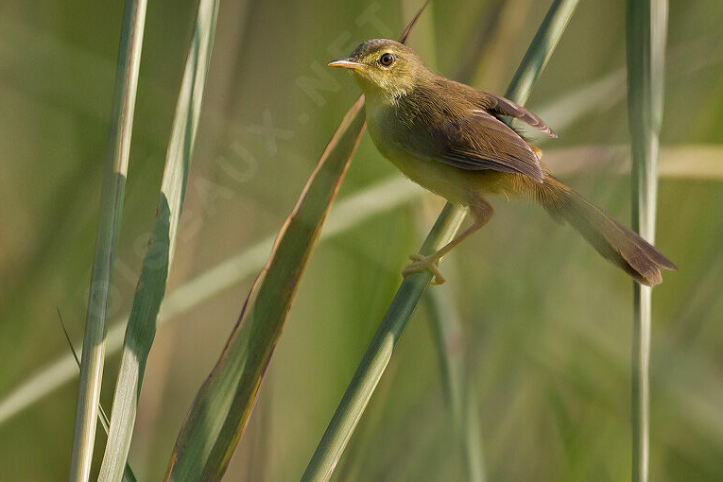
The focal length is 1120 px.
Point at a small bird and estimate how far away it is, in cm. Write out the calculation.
Location: (474, 154)
Opposite edges: (335, 60), (660, 282)
Size in pixels = √((660 - 335)² + (282 - 60)²) = 394 px
True size ≈ 12.0 cm
Distance from the camera = focal length × true size / size in pixels = 1120 × 12.0 / 394 = 34.1 cm
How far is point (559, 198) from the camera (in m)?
0.339
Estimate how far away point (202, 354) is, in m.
0.417
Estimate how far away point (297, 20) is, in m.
0.422
